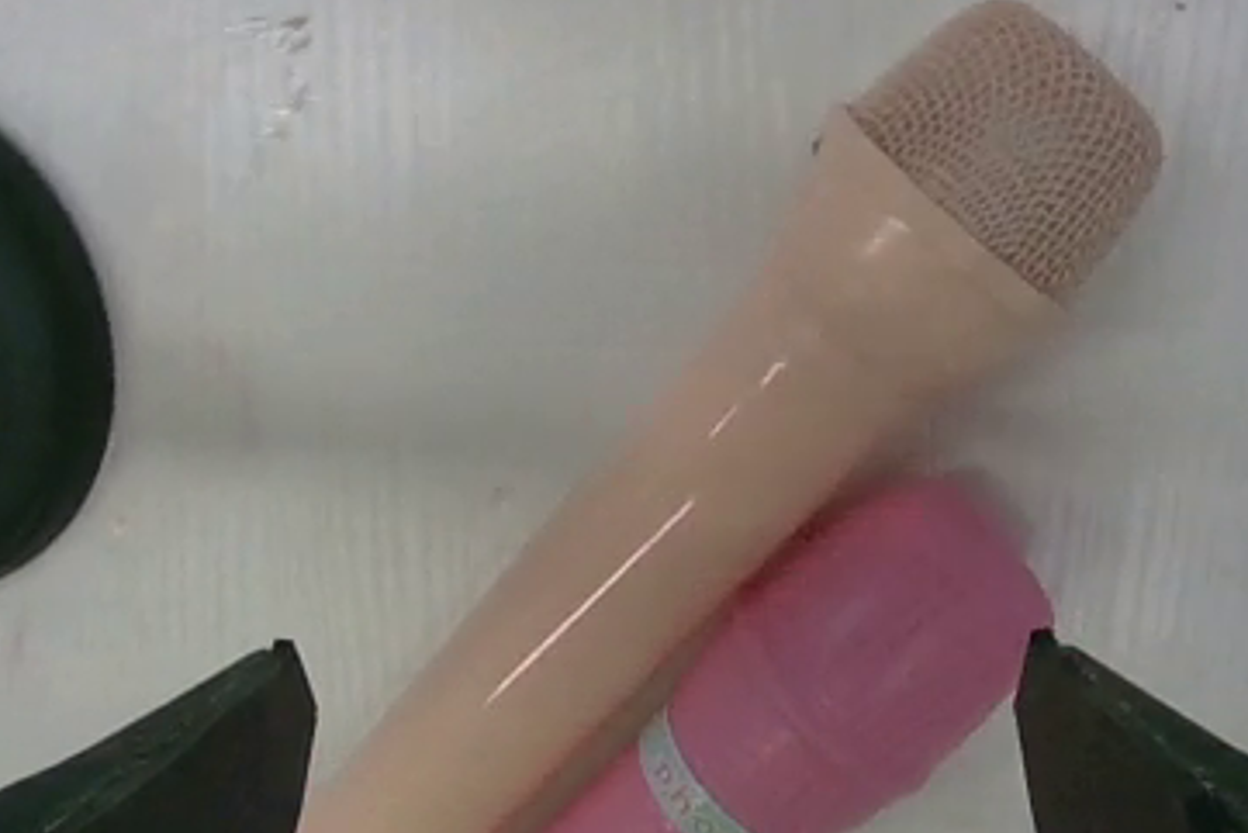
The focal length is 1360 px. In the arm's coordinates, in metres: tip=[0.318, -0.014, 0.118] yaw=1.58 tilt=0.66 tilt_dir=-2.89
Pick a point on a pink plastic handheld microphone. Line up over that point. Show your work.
Pink plastic handheld microphone: pixel (990, 167)
Where the gripper would land: (766, 512)
Gap right in the image ≈ 0.034 m
Gap up in the image ≈ 0.054 m
Image right, in the arm's axes = (cos(yaw), sin(yaw)) = (cos(1.58), sin(1.58)) = (-0.009, 1.000)
Image up, in the arm's axes = (-sin(yaw), cos(yaw)) = (-1.000, -0.009)
Move = gap right · image right + gap up · image up = 0.034 · (-0.009, 1.000) + 0.054 · (-1.000, -0.009) = (-0.054, 0.034) m
New position = tip + move = (0.318, -0.014) + (-0.054, 0.034) = (0.264, 0.020) m
Distance to move = √((-0.054)² + 0.034²) = 0.064 m
Lined up to begin with (within 0.02 m)? 0.064 ≥ 0.02, so no
